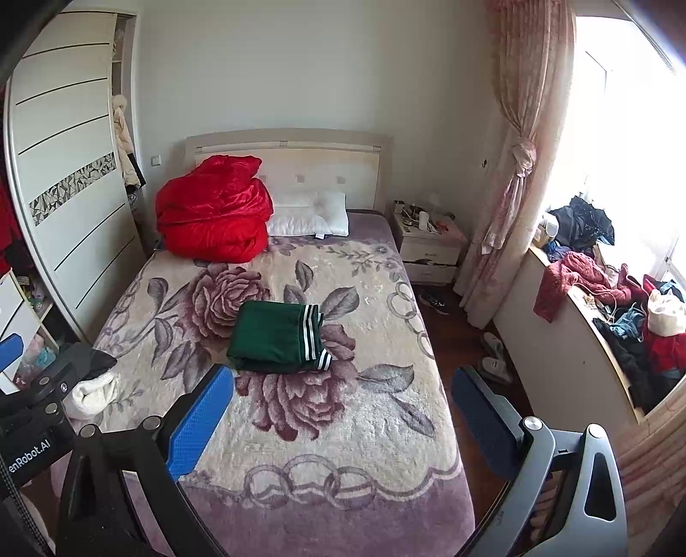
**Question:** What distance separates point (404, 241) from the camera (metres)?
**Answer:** 2.089 m, roughly.

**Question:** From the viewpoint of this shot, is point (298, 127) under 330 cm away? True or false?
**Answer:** True.

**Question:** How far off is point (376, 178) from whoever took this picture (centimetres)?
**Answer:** Around 217.4 cm.

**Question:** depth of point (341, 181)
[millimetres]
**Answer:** Around 2190 mm.

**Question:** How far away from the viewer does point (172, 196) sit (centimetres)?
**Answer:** The depth is 153.7 cm.

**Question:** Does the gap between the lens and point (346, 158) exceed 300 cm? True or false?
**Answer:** False.

